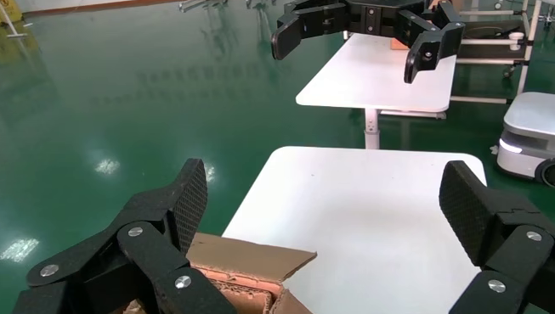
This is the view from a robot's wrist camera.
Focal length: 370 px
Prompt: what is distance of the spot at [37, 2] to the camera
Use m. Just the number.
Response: 7.4

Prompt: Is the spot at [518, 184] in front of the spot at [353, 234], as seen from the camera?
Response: No

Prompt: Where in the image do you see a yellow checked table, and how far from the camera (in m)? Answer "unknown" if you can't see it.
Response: unknown

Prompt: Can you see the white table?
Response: Yes

